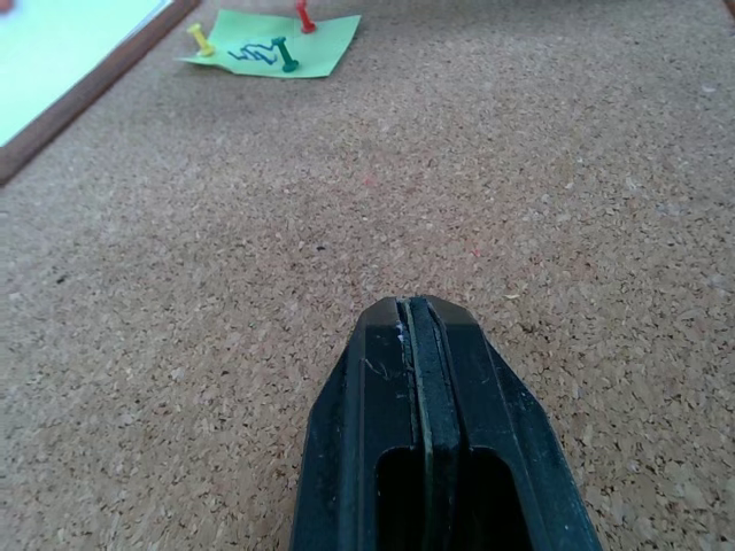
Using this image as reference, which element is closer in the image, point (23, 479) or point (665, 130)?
point (23, 479)

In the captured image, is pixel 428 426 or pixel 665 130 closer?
pixel 428 426

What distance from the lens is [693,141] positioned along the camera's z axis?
137 millimetres

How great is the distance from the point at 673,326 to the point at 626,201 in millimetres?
41

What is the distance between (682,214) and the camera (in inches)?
4.74

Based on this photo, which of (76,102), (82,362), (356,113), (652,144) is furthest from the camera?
(76,102)

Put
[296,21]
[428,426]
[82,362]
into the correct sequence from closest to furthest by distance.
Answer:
1. [428,426]
2. [82,362]
3. [296,21]

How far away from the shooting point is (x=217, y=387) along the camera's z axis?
4.25 inches

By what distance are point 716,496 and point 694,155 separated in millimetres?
99

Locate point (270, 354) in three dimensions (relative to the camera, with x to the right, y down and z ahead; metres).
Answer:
(-0.024, 0.019, 0.112)

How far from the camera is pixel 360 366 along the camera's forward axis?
0.07m

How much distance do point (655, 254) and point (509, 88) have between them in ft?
0.29

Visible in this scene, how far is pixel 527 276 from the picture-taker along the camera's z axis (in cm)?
11.5

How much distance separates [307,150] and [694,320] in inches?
4.95

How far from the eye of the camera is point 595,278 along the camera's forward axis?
0.11m

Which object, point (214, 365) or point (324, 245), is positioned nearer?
point (214, 365)

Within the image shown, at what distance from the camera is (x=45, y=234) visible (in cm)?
15.3

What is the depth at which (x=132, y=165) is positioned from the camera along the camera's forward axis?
17.1 cm

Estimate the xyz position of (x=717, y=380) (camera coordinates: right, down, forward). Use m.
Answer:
(0.072, 0.021, 0.092)

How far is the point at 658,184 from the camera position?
0.421ft

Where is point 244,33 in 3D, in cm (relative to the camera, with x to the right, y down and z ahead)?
(-6.2, -12.3, 22.5)

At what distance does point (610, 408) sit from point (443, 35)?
0.18 meters
